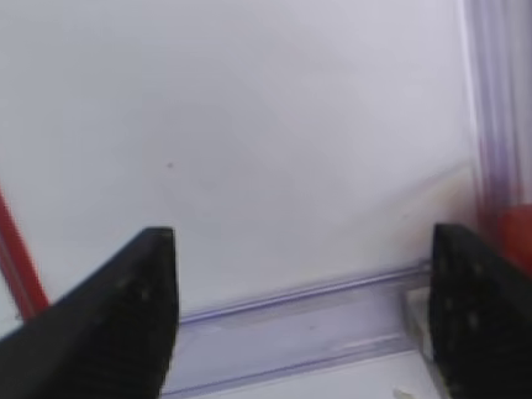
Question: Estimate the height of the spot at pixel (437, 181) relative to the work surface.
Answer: 0.000 m

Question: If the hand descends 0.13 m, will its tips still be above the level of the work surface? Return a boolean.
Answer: false

